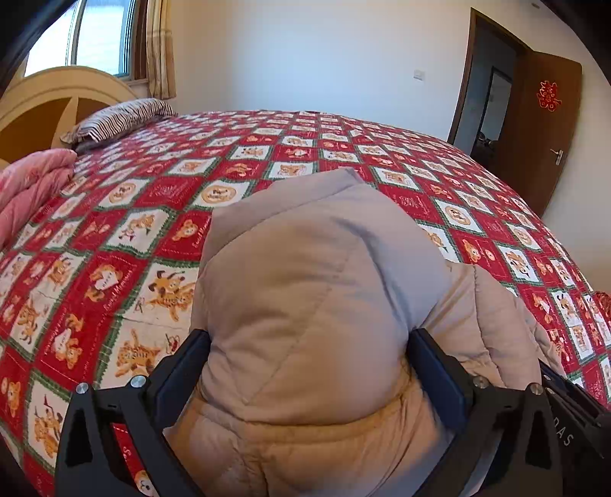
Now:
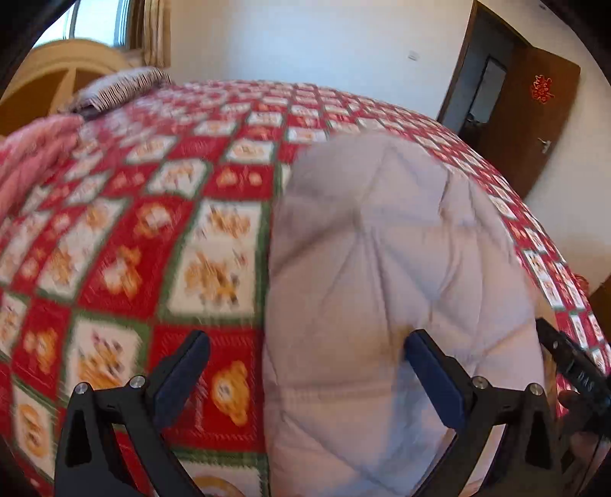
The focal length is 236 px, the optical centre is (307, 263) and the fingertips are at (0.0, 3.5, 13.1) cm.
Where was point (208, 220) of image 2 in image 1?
[150, 289]
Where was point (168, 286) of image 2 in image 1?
[103, 364]
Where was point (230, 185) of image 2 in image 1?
[187, 240]
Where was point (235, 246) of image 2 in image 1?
[169, 327]
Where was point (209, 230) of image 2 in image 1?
[148, 302]
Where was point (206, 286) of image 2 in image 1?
[134, 372]
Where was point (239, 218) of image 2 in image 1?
[183, 289]
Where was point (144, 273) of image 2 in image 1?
[84, 344]
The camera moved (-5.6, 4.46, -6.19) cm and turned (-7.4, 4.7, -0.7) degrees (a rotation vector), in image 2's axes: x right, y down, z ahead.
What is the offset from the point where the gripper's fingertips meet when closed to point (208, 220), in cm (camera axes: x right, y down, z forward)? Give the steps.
In image 1: (150, 289)
Lens distortion: too large to triangulate
Estimated depth ≈ 23.7 cm
Right of the camera ≈ -10.8 cm
Down from the camera ≈ -4.6 cm
From the fingertips = (right, down, depth) − fingertips = (-10.8, -4.6, 23.7) − (0.0, 3.5, 13.1) = (-10.8, -8.1, 10.6) cm
Would the fingertips close on that exact spot? no
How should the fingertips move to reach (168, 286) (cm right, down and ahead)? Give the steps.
In image 1: (103, 364)
Lens distortion: too large to triangulate
Estimated depth ≈ 17.8 cm
Right of the camera ≈ -12.0 cm
Down from the camera ≈ 2.0 cm
From the fingertips = (right, down, depth) − fingertips = (-12.0, 2.0, 17.8) − (0.0, 3.5, 13.1) = (-12.0, -1.5, 4.7) cm
Would the fingertips close on that exact spot? no
